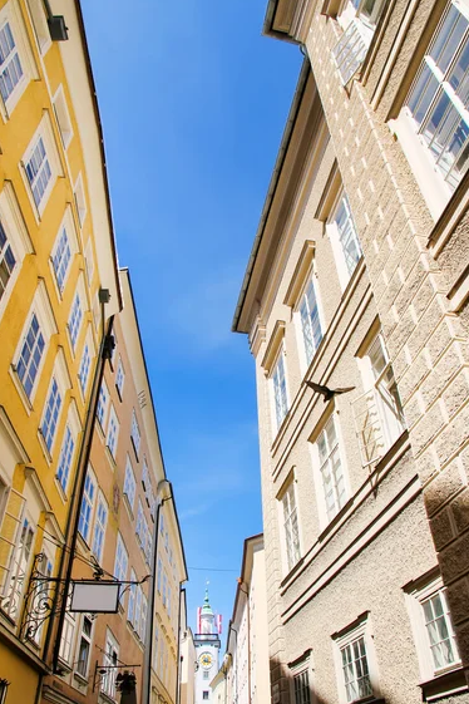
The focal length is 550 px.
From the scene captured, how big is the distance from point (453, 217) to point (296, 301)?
8448 mm

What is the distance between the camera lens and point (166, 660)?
32.4 m

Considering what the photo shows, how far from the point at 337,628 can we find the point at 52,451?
7.27 meters

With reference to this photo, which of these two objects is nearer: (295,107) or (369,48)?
(369,48)

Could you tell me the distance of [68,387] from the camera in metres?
13.7

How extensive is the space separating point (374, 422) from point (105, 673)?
1294 centimetres

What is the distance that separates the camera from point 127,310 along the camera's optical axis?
21.8 m

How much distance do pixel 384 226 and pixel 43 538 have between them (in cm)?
958

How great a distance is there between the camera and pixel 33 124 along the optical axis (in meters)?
10.9

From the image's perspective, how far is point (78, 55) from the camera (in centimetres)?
1321

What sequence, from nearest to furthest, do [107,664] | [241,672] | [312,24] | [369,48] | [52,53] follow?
[369,48] → [312,24] → [52,53] → [107,664] → [241,672]

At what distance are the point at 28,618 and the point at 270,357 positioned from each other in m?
8.06

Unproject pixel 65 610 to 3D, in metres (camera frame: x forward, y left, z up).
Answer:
(11.57, 3.54, -5.42)

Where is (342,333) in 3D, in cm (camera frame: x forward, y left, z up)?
(936, -184, 32)

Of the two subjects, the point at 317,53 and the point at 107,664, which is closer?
the point at 317,53

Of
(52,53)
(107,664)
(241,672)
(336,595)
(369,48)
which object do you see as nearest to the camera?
(369,48)

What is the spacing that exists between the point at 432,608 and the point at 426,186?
4.36 metres

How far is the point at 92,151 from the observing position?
49.8 feet

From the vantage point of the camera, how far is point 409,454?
6.51 m

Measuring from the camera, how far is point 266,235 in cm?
1467

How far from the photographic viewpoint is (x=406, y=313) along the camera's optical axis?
4938 mm

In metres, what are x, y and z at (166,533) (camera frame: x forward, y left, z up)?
(35.46, 4.39, -11.67)

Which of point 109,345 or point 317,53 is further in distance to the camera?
point 109,345
